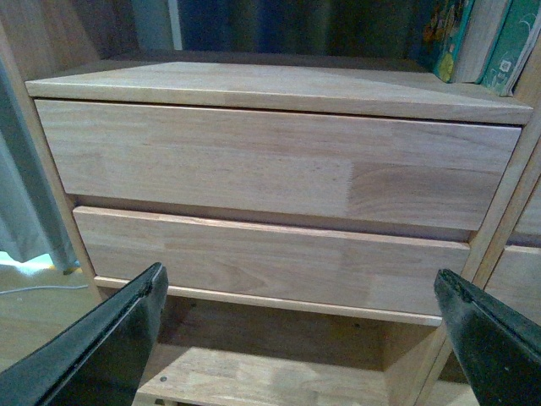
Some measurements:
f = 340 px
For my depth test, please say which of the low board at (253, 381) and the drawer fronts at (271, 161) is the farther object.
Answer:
The low board is the more distant one.
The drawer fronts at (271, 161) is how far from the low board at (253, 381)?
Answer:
Roughly 54.8 cm.
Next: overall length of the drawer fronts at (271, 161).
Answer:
54.9 cm, roughly.
